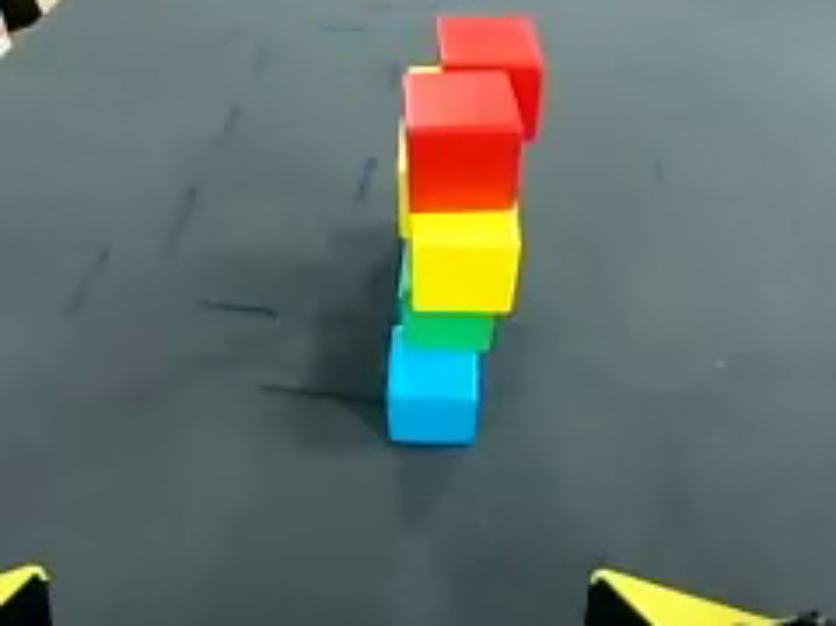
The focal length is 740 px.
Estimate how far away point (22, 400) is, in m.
0.295
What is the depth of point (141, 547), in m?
0.248
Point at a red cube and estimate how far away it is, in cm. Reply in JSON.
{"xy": [463, 120], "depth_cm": 18.9}
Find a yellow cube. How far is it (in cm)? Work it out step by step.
Pixel: (463, 246)
Edge pixels: (412, 267), (520, 259)
Size in the image = sqrt((520 - 412)**2 + (267 - 259)**2) = 108 px
True size ~ 3.1 cm
Distance from the camera = focal length * true size / size in the image = 740 * 3.1 / 108 = 21.2 cm
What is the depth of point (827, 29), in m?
0.413
